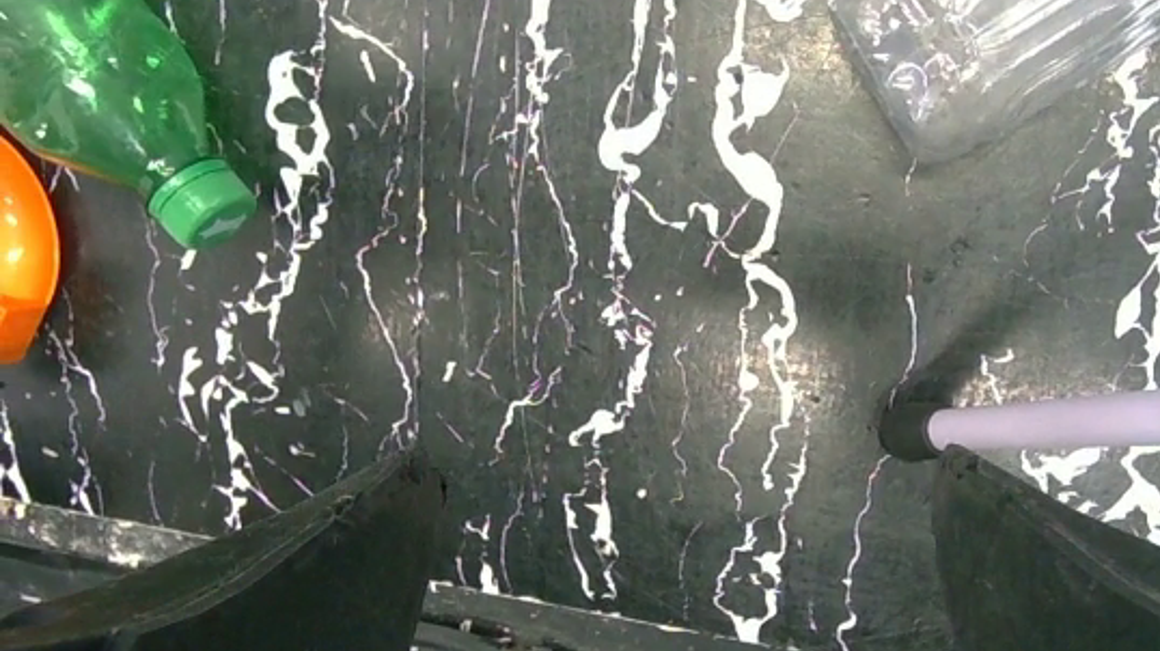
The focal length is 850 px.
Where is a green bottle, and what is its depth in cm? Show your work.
Position in the image: (102, 100)
Edge pixels: (11, 133), (150, 12)
Span in pixels = sqrt((150 - 11)**2 + (133 - 12)**2) = 184 px
Physical span ~ 6.0 cm
Distance from the camera = focal length * physical span / span in pixels = 850 * 6.0 / 184 = 27.7 cm
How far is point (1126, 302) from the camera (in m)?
0.27
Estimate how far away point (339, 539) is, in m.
0.11
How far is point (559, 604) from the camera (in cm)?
33.6
